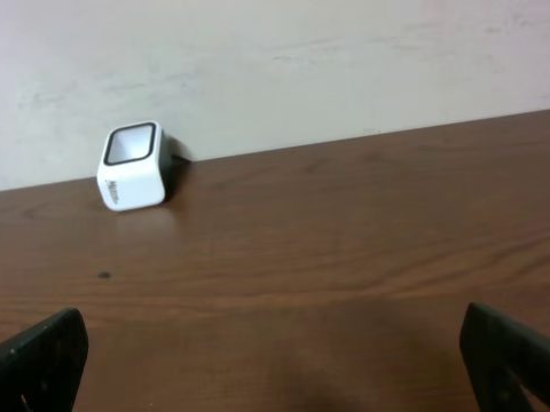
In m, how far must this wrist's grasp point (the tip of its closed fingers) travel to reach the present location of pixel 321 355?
0.20

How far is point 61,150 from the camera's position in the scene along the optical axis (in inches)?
24.75

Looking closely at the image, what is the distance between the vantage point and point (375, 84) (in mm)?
555

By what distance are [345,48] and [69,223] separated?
46.5cm

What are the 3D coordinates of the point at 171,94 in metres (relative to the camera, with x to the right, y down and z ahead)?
(-0.161, -0.173, 0.572)

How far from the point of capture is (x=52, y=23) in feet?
1.71

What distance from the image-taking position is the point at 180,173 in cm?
59.9

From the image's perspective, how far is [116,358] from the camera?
0.996 ft

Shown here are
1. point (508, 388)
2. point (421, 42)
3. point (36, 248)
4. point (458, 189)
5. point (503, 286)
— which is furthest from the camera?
point (421, 42)

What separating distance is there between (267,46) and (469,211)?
1.139 ft

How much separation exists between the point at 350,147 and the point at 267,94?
150mm

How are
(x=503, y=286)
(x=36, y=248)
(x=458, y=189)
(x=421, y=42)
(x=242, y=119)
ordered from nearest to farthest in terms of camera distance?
(x=503, y=286), (x=458, y=189), (x=36, y=248), (x=421, y=42), (x=242, y=119)

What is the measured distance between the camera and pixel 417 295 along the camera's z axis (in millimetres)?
306

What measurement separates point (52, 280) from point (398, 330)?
0.36 m

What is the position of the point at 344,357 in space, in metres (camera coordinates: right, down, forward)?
(0.050, 0.110, 0.270)

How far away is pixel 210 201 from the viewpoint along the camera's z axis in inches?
19.71

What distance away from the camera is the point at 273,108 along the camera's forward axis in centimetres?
57.8

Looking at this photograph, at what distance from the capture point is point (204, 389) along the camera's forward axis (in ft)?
0.87

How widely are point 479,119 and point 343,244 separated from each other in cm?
36.2

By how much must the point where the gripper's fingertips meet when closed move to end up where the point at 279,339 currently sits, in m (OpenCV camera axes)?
(0.005, 0.071, 0.199)

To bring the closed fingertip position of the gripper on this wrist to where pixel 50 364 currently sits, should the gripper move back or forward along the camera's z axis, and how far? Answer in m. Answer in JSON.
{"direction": "back", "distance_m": 0.017}

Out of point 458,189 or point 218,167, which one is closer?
point 458,189

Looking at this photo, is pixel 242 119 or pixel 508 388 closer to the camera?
pixel 508 388

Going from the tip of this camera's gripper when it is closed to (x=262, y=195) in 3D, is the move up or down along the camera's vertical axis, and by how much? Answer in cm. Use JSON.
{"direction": "up", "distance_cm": 4.9}

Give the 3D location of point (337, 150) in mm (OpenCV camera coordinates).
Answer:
(95, -85, 569)

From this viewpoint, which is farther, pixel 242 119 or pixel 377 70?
pixel 242 119

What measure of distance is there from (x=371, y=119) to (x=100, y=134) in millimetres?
444
